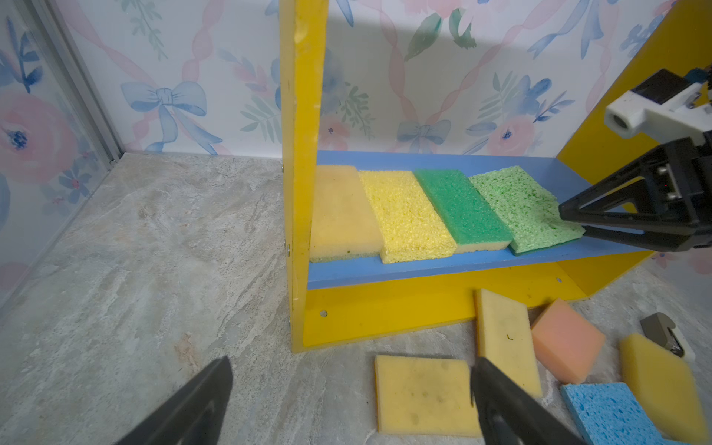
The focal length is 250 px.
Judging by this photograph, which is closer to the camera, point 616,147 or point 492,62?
point 616,147

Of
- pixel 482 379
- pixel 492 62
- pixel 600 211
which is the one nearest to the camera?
pixel 482 379

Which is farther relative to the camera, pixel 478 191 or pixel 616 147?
pixel 616 147

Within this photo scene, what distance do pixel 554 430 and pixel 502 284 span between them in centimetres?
41.4

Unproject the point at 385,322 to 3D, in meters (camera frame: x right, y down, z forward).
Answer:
(0.047, 0.119, 0.337)

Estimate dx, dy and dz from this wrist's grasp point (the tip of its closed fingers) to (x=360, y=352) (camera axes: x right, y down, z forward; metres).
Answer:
(0.014, 0.096, 0.221)

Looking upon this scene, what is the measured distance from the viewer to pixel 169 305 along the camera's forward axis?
0.316 m

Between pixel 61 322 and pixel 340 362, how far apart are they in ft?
1.061

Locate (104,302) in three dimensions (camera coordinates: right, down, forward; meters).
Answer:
(-0.303, 0.085, 0.306)

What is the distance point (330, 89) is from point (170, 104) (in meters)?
0.322

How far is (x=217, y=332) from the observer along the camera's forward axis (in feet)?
1.001

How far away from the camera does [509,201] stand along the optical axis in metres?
0.303

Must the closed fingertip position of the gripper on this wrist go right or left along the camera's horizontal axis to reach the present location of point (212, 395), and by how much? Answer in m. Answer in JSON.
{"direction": "left", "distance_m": 0.044}

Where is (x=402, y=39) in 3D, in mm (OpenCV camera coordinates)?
(105, -354, 497)

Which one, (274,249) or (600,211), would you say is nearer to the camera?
(600,211)

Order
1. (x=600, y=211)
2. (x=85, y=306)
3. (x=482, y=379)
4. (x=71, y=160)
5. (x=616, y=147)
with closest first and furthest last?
(x=482, y=379) → (x=600, y=211) → (x=85, y=306) → (x=616, y=147) → (x=71, y=160)

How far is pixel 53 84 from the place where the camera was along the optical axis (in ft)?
1.333

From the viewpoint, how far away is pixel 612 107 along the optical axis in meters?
0.248

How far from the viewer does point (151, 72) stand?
1.498 ft

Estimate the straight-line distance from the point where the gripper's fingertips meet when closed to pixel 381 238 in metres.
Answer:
0.142

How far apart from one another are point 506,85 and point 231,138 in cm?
65.7

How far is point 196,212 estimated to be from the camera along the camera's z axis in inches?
16.79

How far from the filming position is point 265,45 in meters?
0.462

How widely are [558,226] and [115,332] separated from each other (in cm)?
52.1

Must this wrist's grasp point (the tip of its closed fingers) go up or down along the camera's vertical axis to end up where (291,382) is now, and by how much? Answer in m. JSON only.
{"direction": "down", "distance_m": 0.111}

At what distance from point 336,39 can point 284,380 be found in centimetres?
53.7

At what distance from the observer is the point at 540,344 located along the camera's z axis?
341mm
